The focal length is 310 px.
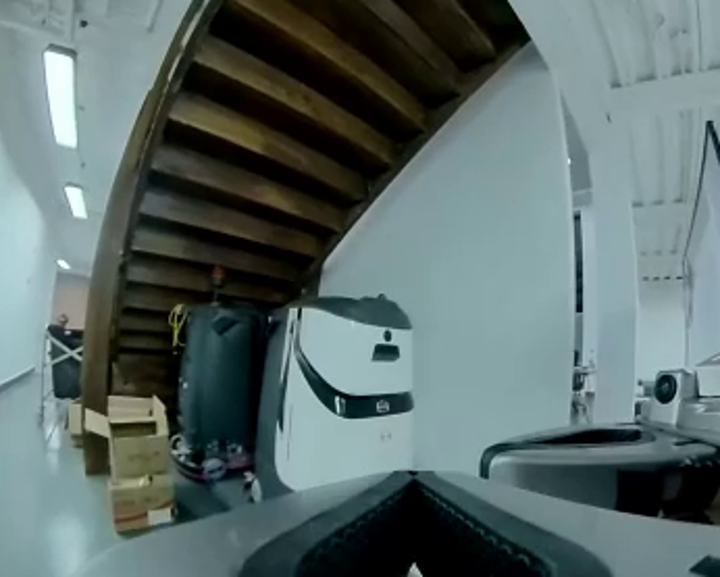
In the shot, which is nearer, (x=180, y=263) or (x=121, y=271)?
(x=121, y=271)

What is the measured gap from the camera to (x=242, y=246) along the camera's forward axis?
209.1cm

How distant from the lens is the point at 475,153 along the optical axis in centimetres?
149.4

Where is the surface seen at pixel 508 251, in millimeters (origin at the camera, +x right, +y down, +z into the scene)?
(646, -174, 1276)

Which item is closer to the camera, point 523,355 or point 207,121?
point 523,355

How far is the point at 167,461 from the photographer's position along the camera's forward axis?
1.241 m

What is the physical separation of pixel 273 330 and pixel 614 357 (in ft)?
6.182

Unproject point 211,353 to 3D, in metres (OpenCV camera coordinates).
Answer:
(-0.883, 0.366, 1.772)

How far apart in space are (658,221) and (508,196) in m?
2.588

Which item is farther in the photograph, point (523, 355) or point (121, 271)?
point (121, 271)

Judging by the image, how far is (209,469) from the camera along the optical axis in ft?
5.208

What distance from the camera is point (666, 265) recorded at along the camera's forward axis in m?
2.866

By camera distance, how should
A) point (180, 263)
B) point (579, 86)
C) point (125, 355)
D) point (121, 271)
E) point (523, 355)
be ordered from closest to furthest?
point (523, 355)
point (579, 86)
point (121, 271)
point (180, 263)
point (125, 355)

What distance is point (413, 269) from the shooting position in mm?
1658

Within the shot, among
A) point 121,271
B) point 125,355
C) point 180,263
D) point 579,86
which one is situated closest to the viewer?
point 579,86

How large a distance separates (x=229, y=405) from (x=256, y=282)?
36.81 inches

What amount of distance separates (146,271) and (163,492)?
1.354m

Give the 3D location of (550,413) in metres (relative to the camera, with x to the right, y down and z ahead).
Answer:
(0.727, 0.480, 1.012)

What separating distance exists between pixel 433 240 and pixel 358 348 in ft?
2.337

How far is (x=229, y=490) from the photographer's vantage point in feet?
4.925

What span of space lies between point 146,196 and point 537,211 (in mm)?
1929

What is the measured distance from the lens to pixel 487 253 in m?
1.349

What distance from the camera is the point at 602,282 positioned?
1.571 m
